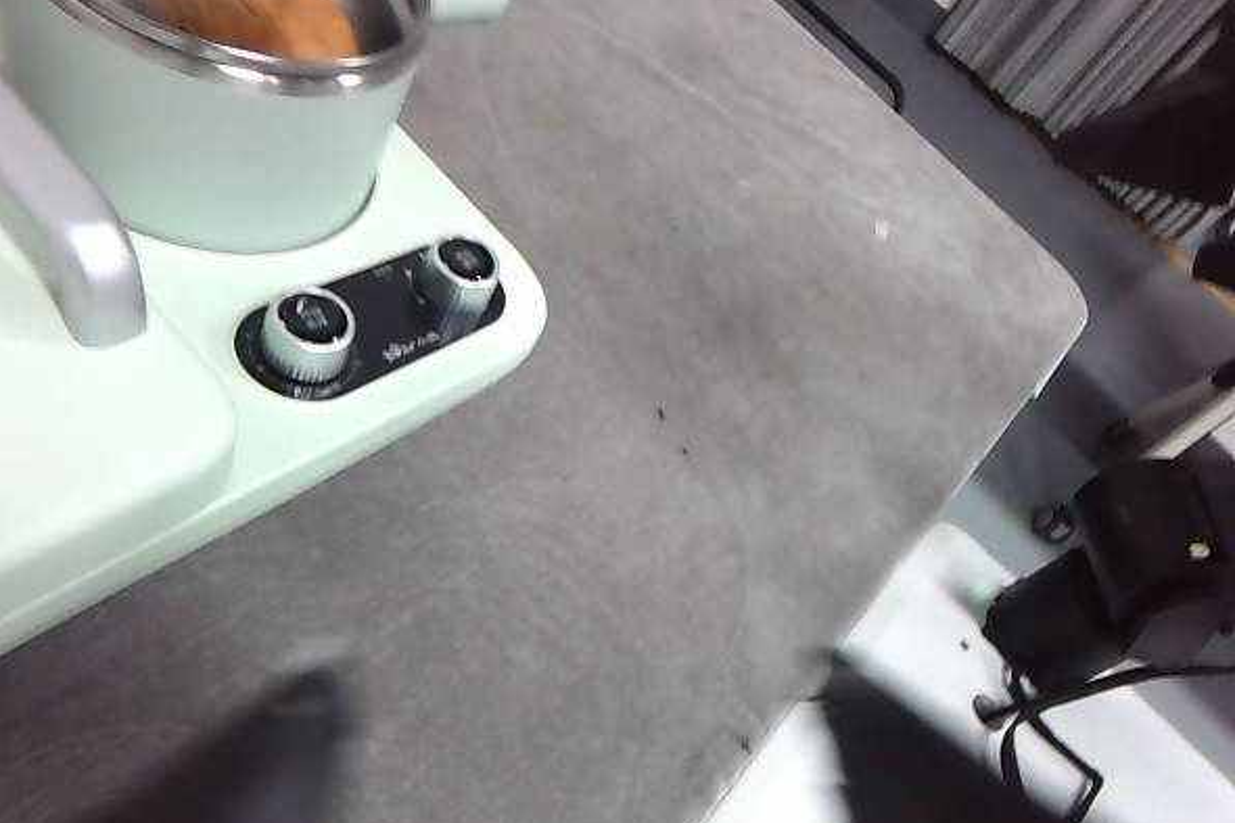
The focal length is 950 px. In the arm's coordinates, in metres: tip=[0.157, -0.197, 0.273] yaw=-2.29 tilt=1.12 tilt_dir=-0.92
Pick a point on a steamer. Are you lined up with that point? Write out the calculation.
Steamer: at (212, 149)
Going straight down, the gripper lands: below the picture
Gap right in the picture ≈ -0.097 m
Gap up in the picture ≈ 0.252 m
Picture right, in the arm's axes = (cos(yaw), sin(yaw)) = (cos(-2.29), sin(-2.29)) = (-0.659, -0.752)
Picture up, in the arm's axes = (-sin(yaw), cos(yaw)) = (0.752, -0.659)
Move = gap right × picture right + gap up × picture up = -0.097 × (-0.659, -0.752) + 0.252 × (0.752, -0.659) = (0.253, -0.093) m
Target = tip + move = (0.157, -0.197) + (0.253, -0.093) = (0.410, -0.290) m
Distance to move = √(0.253² + (-0.093)²) = 0.270 m
Lined up (within 0.02 m)? 0.270 ≥ 0.02, so no
